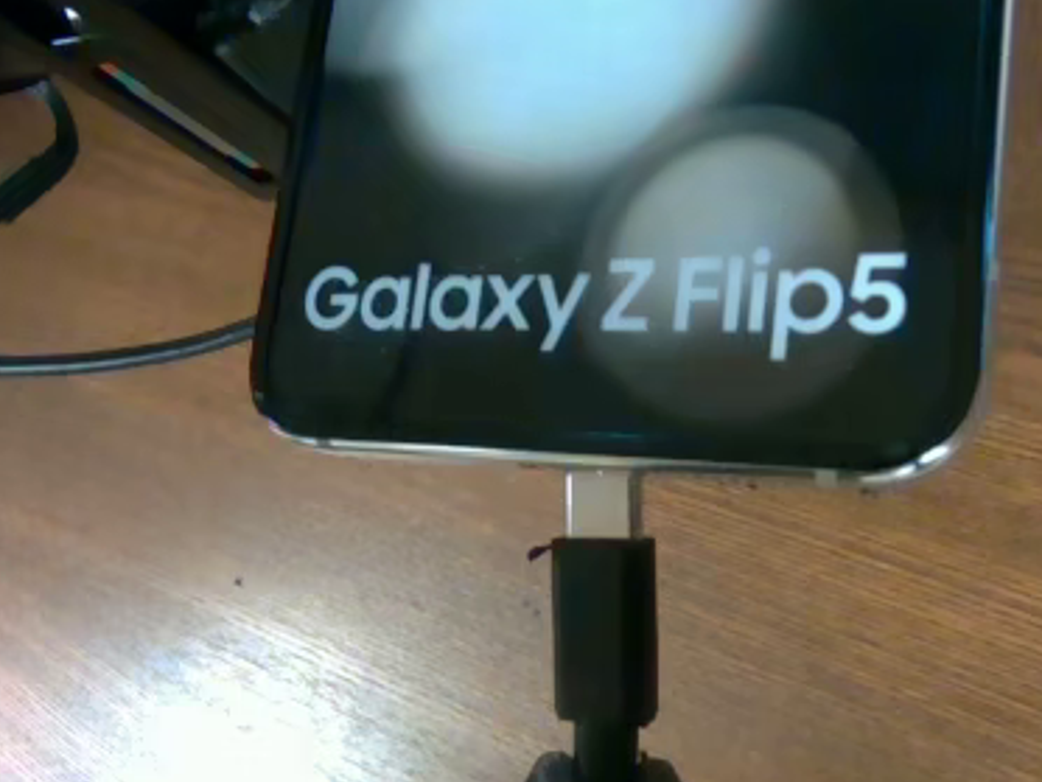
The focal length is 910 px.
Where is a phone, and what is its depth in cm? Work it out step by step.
Location: (631, 262)
Edge pixels: (282, 188), (995, 228)
Apparent size = √((995 − 282)² + (228 − 188)²) = 714 px
Actual size ≈ 7.1 cm
Depth = focal length × actual size ÷ apparent size = 910 × 7.1 ÷ 714 = 9.0 cm
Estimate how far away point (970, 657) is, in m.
0.27
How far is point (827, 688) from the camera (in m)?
0.28
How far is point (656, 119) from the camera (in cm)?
8.5
